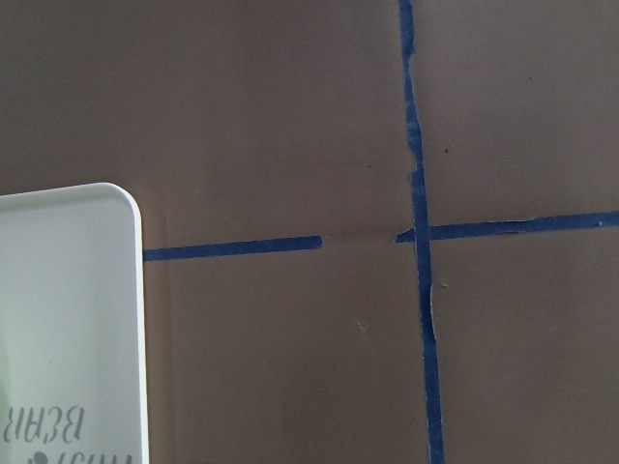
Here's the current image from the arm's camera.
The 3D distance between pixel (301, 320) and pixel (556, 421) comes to 7 inches.
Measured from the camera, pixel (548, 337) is 12 inches away.
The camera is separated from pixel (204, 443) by 14 inches.
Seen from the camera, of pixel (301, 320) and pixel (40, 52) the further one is pixel (40, 52).
